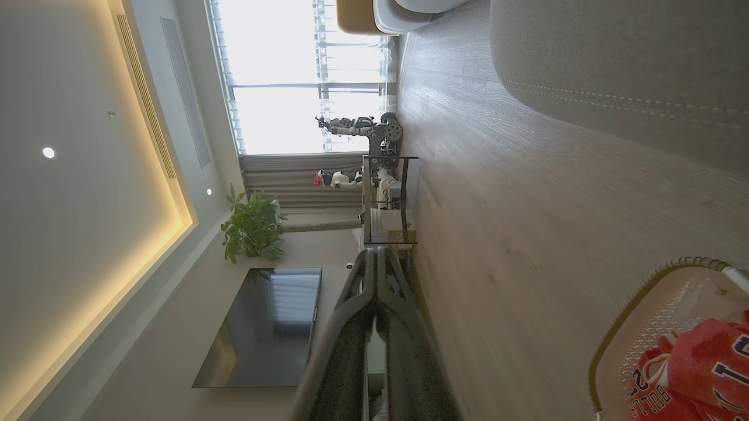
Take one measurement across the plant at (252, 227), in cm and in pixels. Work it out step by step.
True size ≈ 91.9 cm
Opposite edges: (251, 257), (254, 191)
Size in the image = sqrt((254 - 251)^2 + (257 - 191)^2) = 66 px
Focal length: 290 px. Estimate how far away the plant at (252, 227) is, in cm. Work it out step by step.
Depth = focal length * true size / size in the image = 290 * 91.9 / 66 = 403.8 cm
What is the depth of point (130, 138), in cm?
289.9
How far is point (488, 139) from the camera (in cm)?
115.8
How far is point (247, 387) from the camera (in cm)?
224.3
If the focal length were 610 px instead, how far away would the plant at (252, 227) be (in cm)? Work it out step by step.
Depth = focal length * true size / size in the image = 610 * 91.9 / 66 = 849.4 cm
